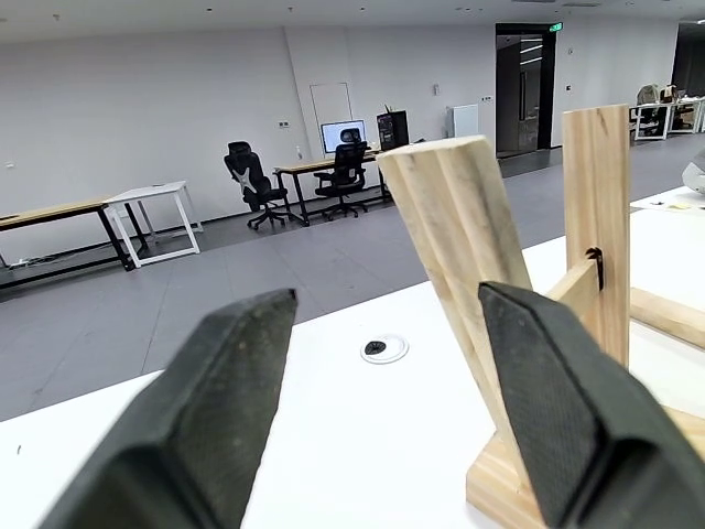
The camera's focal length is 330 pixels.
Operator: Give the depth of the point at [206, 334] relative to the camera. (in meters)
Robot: 0.067 m.
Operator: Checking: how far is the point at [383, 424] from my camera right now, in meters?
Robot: Maybe 0.305 m.
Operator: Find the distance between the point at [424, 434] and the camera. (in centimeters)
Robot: Looks like 29.0 cm.
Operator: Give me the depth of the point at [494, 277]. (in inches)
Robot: 4.9 in from the camera.
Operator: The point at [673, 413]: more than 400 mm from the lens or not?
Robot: no
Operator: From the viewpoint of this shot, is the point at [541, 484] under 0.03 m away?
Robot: no
